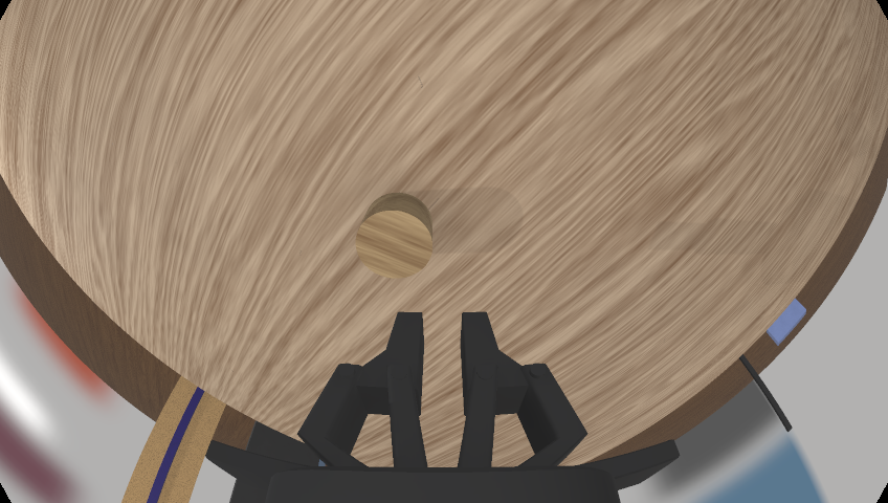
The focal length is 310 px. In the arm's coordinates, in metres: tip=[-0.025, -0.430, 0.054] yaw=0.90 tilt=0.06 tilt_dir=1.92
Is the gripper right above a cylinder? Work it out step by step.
Cylinder: at (396, 236)
Where the gripper would land: (438, 241)
Offset right in the image ≈ -0.019 m
Offset up in the image ≈ 0.016 m
Image right, in the arm's axes = (cos(yaw), sin(yaw)) = (cos(0.90), sin(0.90)) = (0.622, 0.783)
Image up, in the arm's axes = (-sin(yaw), cos(yaw)) = (-0.783, 0.622)
Move = offset right · image right + offset up · image up = -0.019 · (0.622, 0.783) + 0.016 · (-0.783, 0.622) = (-0.024, -0.005) m
New position = tip + move = (-0.025, -0.430) + (-0.024, -0.005) = (-0.049, -0.435) m
Distance to move = √((-0.024)² + (-0.005)²) = 0.025 m
Lined up (within 0.02 m)? 0.025 ≥ 0.02, so no
